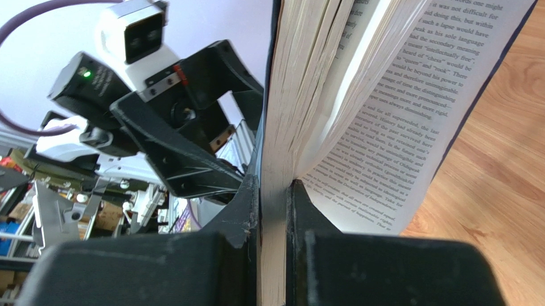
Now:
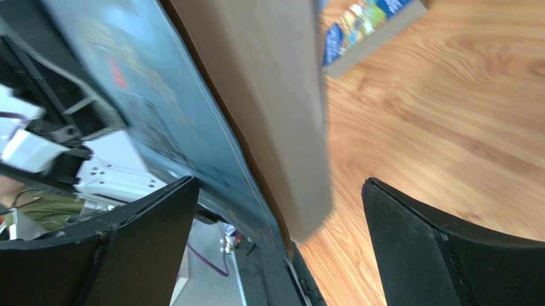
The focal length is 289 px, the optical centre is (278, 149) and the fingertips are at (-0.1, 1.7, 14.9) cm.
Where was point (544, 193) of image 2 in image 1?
out of view
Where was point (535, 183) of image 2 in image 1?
out of view
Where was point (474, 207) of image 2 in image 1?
[481, 226]
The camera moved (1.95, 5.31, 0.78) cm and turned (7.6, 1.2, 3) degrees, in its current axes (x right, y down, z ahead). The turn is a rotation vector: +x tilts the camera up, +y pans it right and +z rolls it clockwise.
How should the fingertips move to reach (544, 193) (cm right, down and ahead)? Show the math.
In image 1: out of view, so can't triangulate
Depth by eye ≈ 24.0 cm
Right of the camera ≈ 22.4 cm
Down from the camera ≈ 3.7 cm
Offset = (right, down, depth) - fingertips = (22.4, 3.7, 24.0) - (-0.1, 1.7, 14.9) = (22.5, 2.0, 9.1) cm
Is that point where the fingertips would close? no
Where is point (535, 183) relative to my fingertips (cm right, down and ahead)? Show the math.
In image 1: out of view, so can't triangulate
Depth by eye ≈ 24.7 cm
Right of the camera ≈ 22.4 cm
Down from the camera ≈ 3.0 cm
Offset = (right, down, depth) - fingertips = (22.4, 3.0, 24.7) - (-0.1, 1.7, 14.9) = (22.5, 1.3, 9.8) cm
Is that point where the fingertips would close? no
